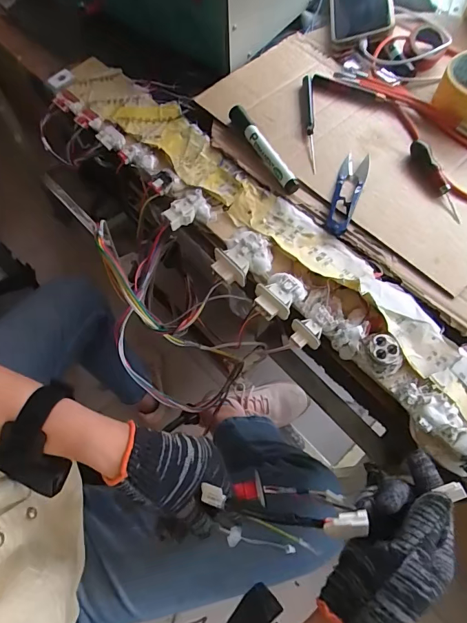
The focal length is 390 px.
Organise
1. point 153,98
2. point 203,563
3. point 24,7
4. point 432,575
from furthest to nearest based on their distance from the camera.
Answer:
point 24,7 > point 153,98 > point 203,563 > point 432,575

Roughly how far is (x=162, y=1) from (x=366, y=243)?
0.46m

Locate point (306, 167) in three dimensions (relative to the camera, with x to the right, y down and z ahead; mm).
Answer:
(86, -168, 454)

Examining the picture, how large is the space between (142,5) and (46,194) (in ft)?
3.00

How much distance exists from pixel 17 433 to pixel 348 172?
1.385 ft

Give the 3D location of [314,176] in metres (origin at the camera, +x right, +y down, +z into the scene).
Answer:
(0.093, -0.155, 0.445)

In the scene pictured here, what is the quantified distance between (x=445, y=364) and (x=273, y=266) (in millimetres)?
184

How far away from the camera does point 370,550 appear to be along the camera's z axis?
11.78 inches

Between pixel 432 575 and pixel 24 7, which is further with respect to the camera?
pixel 24 7

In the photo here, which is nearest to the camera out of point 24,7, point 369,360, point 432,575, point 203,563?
point 432,575

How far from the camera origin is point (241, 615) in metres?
0.33

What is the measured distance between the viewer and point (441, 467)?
34.7 cm

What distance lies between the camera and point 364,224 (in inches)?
16.30

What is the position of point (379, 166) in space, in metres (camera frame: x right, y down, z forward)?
(0.171, -0.169, 0.452)

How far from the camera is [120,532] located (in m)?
0.46

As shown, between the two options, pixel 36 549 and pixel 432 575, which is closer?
pixel 432 575

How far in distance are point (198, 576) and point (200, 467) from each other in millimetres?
175

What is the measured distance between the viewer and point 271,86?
0.51 meters

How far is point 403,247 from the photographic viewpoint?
1.330ft

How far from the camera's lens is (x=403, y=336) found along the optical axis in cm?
36.5

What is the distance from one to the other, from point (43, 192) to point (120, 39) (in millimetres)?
832

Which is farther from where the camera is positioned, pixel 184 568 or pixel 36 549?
pixel 184 568

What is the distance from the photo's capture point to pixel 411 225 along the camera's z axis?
0.42m
